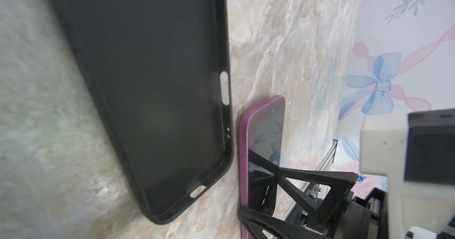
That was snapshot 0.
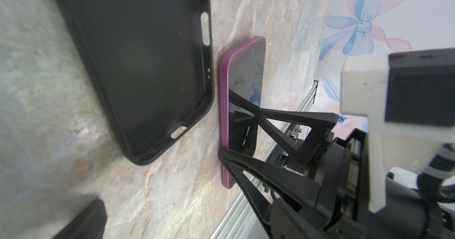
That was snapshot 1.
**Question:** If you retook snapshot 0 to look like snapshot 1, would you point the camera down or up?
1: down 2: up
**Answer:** 1

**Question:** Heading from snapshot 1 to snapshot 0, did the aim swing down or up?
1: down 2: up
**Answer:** 2

